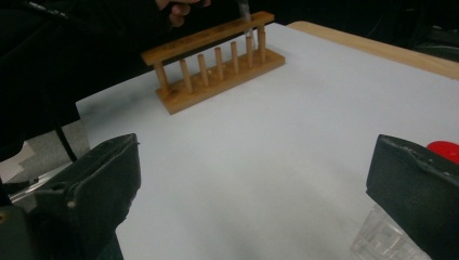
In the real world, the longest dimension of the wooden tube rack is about 8 in.
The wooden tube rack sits 15 in from the camera.
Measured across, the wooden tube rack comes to 4 in.
